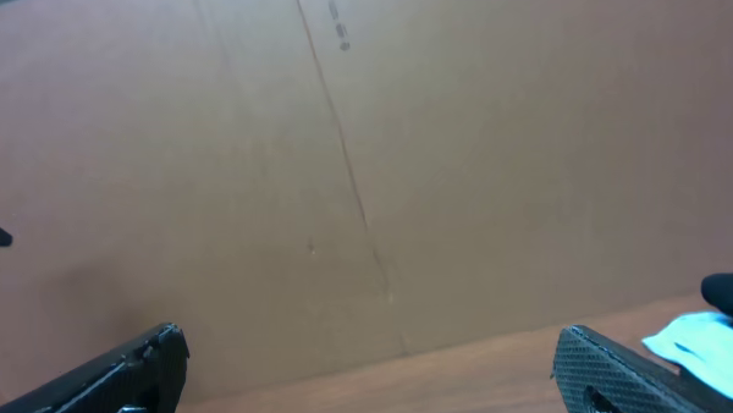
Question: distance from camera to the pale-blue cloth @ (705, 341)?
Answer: 45.1 centimeters.

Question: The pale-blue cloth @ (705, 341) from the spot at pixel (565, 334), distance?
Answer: 51.2 centimeters.

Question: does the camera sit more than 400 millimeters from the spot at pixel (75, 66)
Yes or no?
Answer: Yes.

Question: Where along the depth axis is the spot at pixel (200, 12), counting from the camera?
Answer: 61.0 centimeters.

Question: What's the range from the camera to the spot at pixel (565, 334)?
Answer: 9.2 centimeters.

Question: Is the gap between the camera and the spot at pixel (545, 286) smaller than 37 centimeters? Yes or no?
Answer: No.

